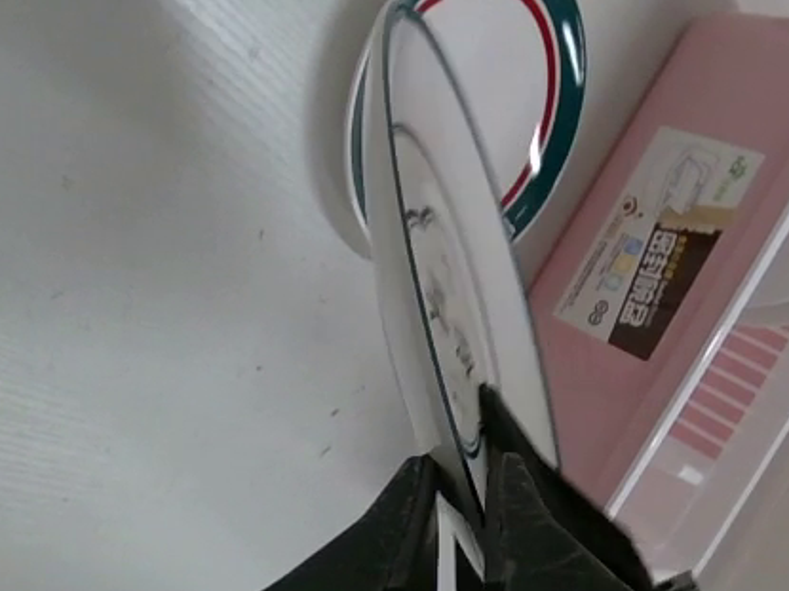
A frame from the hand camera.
Between the label at 683,194 and the plate at 500,10, the one closer to the camera is the plate.
From one end to the other, the label at 683,194 is roughly 14.9 cm.
